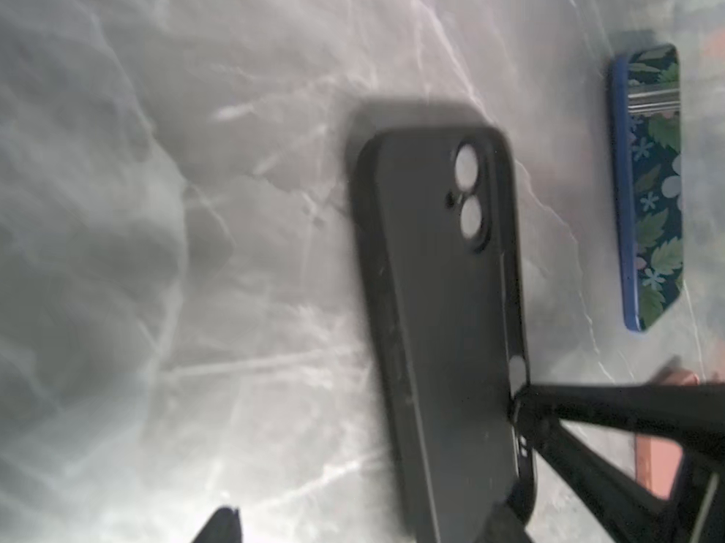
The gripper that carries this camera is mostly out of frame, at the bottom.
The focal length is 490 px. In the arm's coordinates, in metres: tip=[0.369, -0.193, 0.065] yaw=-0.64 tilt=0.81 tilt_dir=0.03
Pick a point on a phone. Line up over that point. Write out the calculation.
Phone: at (434, 175)
Where the gripper would land: (239, 455)
Gap right in the picture ≈ 0.065 m
Gap up in the picture ≈ 0.077 m
Picture right, in the arm's axes = (cos(yaw), sin(yaw)) = (cos(-0.64), sin(-0.64)) = (0.802, -0.597)
Picture up, in the arm's axes = (-sin(yaw), cos(yaw)) = (0.597, 0.802)
Move = gap right * picture right + gap up * picture up = 0.065 * (0.802, -0.597) + 0.077 * (0.597, 0.802) = (0.098, 0.023) m
New position = tip + move = (0.369, -0.193) + (0.098, 0.023) = (0.467, -0.170) m
Distance to move = sqrt(0.098^2 + 0.023^2) = 0.101 m
Lined up before moving (within 0.02 m)? 0.101 >= 0.02, so no
